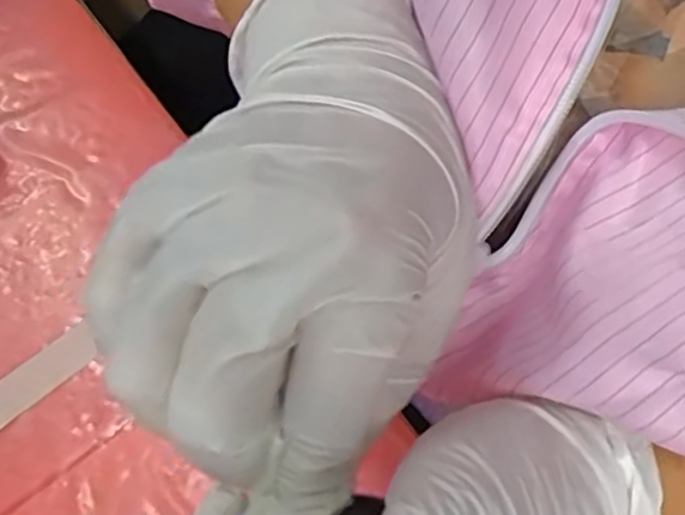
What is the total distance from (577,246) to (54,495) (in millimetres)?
241

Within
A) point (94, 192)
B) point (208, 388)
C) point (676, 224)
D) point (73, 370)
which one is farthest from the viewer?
point (94, 192)

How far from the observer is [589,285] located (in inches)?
6.64

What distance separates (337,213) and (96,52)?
1.022 ft

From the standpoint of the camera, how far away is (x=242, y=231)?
14.6cm

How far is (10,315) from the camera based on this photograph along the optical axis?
0.34 m

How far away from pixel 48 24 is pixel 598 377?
0.38 metres

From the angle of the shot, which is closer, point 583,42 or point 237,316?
point 237,316

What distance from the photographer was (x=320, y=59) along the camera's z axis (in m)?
0.19

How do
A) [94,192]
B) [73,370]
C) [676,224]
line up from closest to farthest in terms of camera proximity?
1. [676,224]
2. [73,370]
3. [94,192]

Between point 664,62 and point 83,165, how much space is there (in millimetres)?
294

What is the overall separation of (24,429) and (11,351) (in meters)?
0.04

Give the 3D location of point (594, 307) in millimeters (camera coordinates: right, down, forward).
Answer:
(61, 12, 165)

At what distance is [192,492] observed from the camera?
0.995ft

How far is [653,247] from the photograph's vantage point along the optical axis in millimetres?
165

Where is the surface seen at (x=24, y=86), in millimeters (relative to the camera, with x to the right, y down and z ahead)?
(-170, -94, 394)

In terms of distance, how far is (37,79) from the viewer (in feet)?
1.30

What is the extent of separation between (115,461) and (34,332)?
0.07m

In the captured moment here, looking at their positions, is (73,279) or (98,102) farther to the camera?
(98,102)

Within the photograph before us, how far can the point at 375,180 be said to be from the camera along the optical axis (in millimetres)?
152

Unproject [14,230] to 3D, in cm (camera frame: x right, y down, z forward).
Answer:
(-15.7, -1.4, 35.9)

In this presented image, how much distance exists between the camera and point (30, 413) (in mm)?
321

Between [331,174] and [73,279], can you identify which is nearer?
[331,174]
